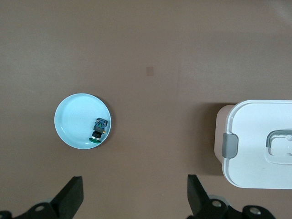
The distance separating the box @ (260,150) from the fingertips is 42 centimeters.
